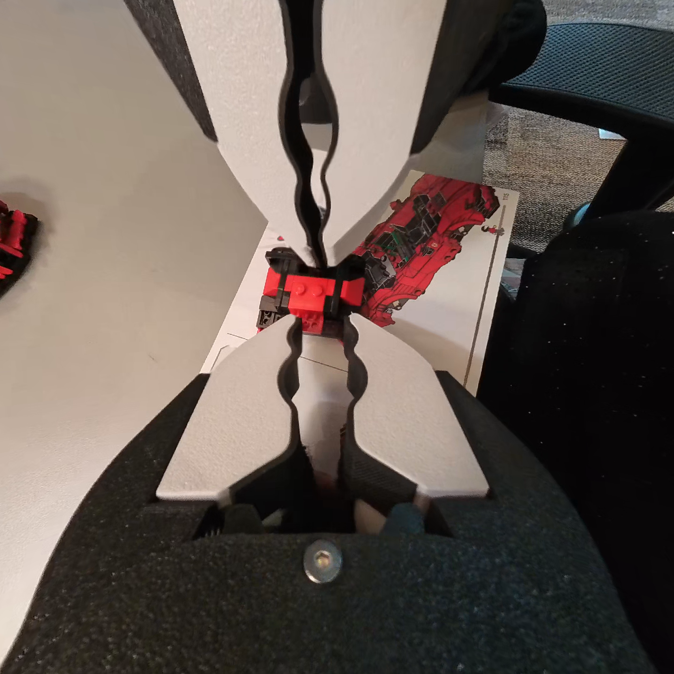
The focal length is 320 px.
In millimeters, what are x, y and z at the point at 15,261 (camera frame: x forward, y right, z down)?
(170, -181, -42)

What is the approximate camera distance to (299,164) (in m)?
0.099

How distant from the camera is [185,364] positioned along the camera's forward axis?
154 mm

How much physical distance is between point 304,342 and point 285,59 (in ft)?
0.344

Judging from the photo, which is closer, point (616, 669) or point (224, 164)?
point (616, 669)

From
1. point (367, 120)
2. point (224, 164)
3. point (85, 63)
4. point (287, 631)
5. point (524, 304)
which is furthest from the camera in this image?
point (85, 63)

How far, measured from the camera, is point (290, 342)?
0.358 feet

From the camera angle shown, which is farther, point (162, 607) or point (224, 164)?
point (224, 164)

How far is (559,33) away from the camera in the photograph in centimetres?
26.5

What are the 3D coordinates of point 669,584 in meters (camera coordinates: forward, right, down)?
(0.117, 0.117, 0.088)

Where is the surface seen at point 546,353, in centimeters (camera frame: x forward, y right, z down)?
(15.2, 9.7, 0.8)

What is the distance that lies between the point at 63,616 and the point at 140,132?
0.829ft

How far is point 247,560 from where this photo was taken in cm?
4.9

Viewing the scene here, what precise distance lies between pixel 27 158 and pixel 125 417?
0.193 metres

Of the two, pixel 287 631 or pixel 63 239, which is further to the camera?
pixel 63 239

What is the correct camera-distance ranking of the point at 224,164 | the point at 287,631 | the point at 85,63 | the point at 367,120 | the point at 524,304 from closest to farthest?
the point at 287,631, the point at 367,120, the point at 524,304, the point at 224,164, the point at 85,63

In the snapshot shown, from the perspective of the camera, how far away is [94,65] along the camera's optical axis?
226mm

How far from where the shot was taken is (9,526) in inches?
5.19

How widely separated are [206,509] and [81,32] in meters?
0.364

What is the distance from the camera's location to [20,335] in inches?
6.33

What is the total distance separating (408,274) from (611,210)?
32.5 cm

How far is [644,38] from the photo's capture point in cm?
25.9

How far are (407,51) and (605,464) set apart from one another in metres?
0.161
